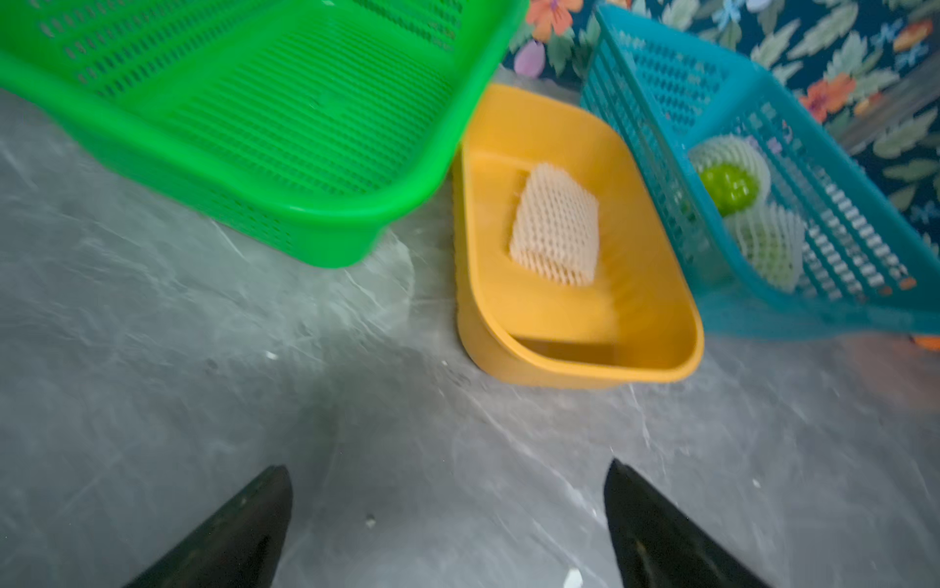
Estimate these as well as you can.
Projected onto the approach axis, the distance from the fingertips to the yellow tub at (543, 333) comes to 15.4 centimetres.
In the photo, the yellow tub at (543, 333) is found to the right of the gripper.
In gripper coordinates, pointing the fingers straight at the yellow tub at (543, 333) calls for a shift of 6.9 centimetres right and 5.2 centimetres down.
